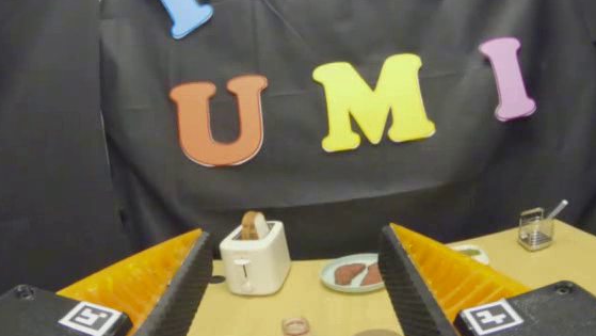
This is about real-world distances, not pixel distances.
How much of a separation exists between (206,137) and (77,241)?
612 mm

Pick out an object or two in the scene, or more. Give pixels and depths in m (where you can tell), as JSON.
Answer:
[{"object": "white toaster", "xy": [256, 258], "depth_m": 0.772}, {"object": "small clear glass cup", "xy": [535, 229]}, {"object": "pale round plate", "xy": [351, 274], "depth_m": 0.849}]

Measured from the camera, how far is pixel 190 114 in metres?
1.050

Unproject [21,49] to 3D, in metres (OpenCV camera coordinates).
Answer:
(-0.887, -0.359, 0.761)

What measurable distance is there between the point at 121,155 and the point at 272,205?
0.560 metres

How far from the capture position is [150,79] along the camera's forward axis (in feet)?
3.492

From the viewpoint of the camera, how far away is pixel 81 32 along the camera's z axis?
97.1cm

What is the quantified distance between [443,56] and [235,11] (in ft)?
2.304

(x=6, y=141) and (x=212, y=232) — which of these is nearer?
(x=6, y=141)

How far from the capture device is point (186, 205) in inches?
42.98

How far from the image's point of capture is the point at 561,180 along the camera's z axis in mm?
955

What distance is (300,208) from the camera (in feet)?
3.448

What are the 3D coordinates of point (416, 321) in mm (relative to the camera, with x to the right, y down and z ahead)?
(40, 64, 103)

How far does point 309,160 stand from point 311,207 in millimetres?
166

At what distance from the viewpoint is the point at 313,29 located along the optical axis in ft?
3.227

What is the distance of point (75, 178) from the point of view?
95.9 cm
